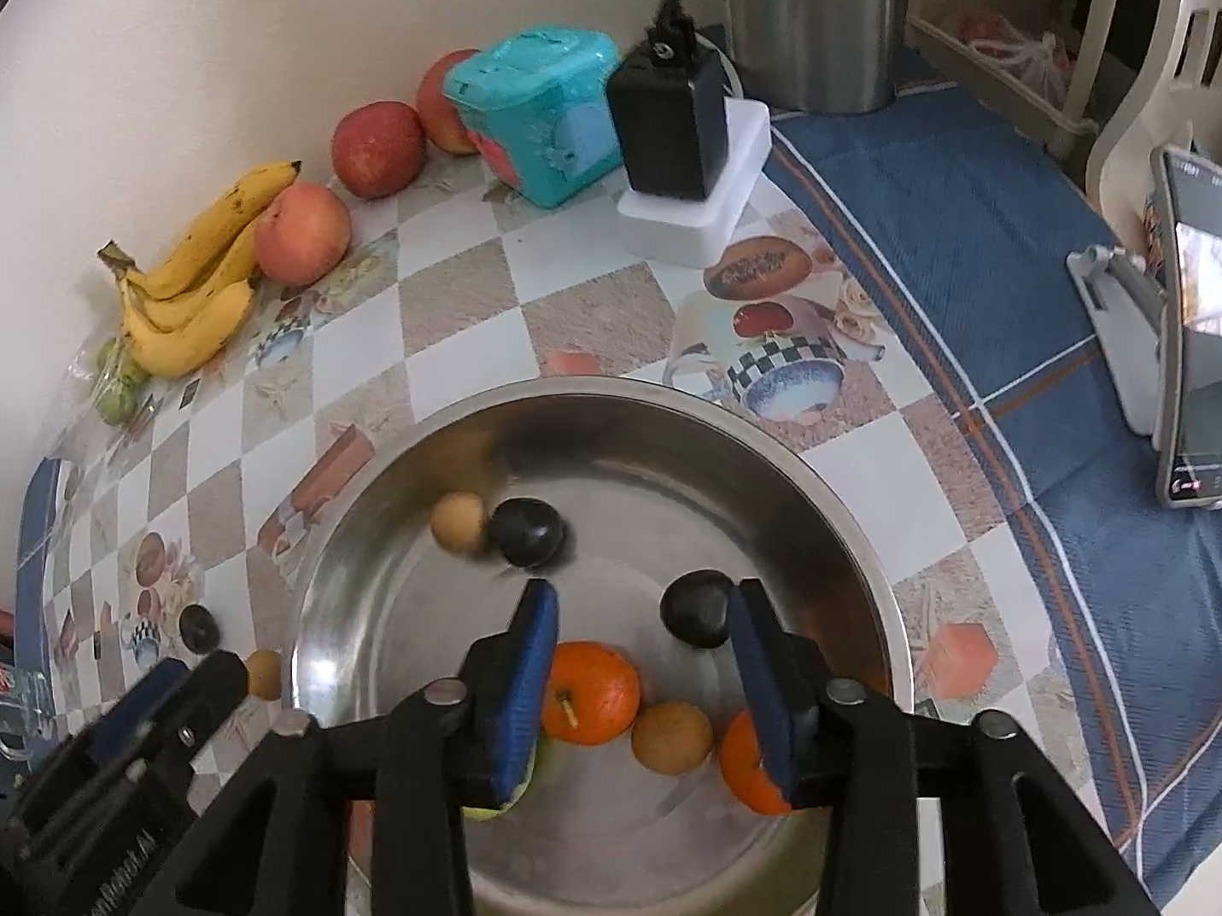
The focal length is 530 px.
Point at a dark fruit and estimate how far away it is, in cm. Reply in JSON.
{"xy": [696, 598], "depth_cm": 17.0}
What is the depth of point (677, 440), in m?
0.187
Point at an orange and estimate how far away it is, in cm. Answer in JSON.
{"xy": [592, 695], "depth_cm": 15.3}
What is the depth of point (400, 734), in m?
0.062
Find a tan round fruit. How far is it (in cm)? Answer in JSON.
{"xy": [673, 738], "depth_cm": 15.1}
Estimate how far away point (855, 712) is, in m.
0.067
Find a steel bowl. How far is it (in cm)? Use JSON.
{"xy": [625, 872], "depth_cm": 15.2}
